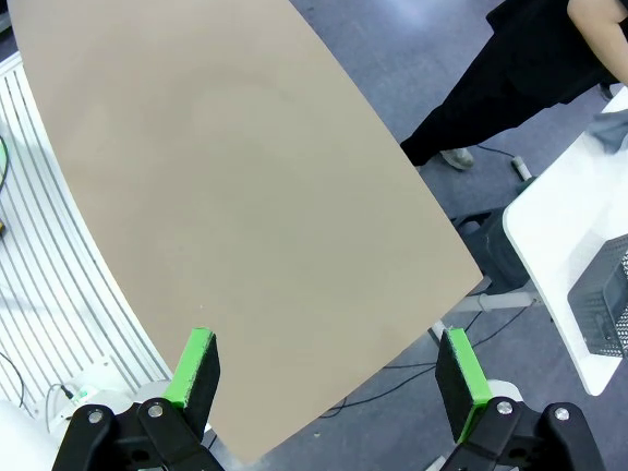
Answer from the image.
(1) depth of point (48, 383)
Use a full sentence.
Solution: From the lens, point (48, 383) is about 65.6 cm away.
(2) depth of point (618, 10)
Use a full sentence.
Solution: From the lens, point (618, 10) is about 54.9 cm away.
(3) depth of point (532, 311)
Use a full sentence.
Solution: From the lens, point (532, 311) is about 183.2 cm away.
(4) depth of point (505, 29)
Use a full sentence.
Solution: From the lens, point (505, 29) is about 87.3 cm away.
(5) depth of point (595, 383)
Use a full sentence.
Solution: From the lens, point (595, 383) is about 81.6 cm away.
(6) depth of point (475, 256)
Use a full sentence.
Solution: From the lens, point (475, 256) is about 142.4 cm away.
